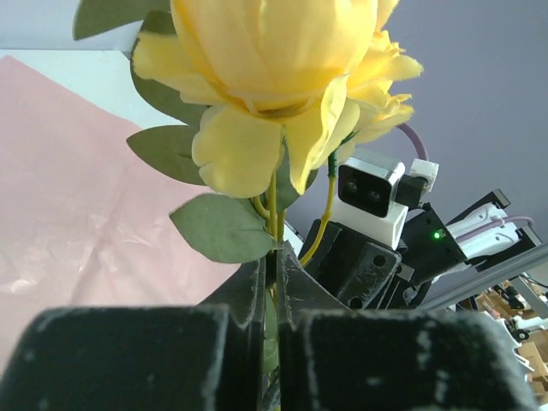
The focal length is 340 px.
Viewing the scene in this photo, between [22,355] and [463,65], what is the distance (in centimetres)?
77.4

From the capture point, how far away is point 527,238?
0.442 metres

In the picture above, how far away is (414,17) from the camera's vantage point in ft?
2.040

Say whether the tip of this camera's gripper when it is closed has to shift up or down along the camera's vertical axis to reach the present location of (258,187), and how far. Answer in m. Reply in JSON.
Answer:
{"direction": "up", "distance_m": 0.023}

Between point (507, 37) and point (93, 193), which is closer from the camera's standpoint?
point (93, 193)

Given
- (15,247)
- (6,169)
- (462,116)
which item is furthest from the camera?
(462,116)

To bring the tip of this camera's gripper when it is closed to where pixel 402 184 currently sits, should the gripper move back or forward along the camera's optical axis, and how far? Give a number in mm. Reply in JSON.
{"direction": "forward", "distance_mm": 91}

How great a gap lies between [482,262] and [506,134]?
1.092ft

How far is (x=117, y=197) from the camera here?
1.869 feet

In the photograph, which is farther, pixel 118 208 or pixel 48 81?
pixel 48 81

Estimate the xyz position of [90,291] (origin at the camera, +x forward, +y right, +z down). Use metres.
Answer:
(0.449, -0.253, 0.113)

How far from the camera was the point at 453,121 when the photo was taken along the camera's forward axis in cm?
68.9

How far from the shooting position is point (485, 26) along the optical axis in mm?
601

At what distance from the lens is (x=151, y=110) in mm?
786

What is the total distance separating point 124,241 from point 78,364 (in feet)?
1.792

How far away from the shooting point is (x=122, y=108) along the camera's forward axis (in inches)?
28.43

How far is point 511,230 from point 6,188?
2.253ft

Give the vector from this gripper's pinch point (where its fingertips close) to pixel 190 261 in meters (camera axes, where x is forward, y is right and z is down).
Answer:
(0.442, -0.151, 0.077)

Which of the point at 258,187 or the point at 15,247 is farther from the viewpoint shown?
the point at 15,247

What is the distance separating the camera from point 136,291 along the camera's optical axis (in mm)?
493

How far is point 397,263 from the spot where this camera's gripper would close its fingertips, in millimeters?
122

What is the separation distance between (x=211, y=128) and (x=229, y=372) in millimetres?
60

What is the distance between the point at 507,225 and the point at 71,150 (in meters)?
0.681

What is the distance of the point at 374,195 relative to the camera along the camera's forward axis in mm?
249

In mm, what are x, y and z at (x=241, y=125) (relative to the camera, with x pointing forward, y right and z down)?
(84, -9, -21)

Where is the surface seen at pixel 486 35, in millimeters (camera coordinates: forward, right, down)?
(607, 385, -317)

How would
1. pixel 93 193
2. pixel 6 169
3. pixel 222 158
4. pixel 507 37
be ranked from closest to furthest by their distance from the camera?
1. pixel 222 158
2. pixel 6 169
3. pixel 93 193
4. pixel 507 37
